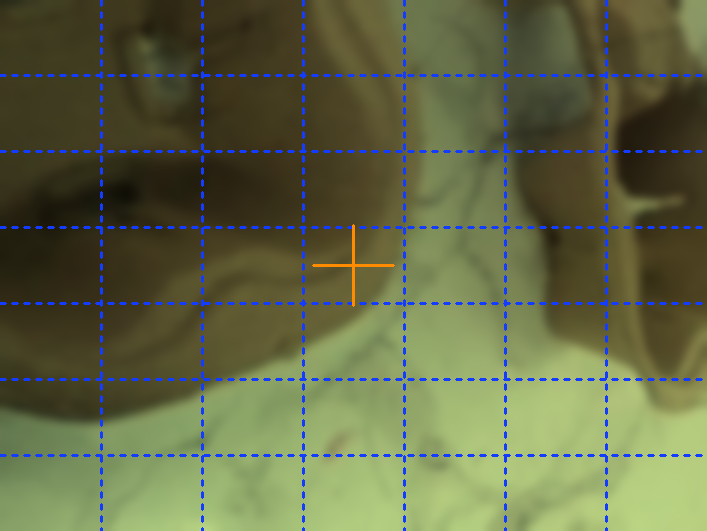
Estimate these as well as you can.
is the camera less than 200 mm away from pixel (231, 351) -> Yes.
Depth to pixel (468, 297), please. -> 234 mm.
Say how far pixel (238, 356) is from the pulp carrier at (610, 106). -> 136 mm.
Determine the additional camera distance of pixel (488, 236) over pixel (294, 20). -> 96 mm.
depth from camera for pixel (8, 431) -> 144 mm.
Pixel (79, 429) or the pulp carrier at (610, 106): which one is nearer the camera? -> Pixel (79, 429).
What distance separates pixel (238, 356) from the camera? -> 125 mm.
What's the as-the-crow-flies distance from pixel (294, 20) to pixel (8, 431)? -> 94 mm.
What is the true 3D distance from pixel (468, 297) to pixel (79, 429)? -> 120 mm.
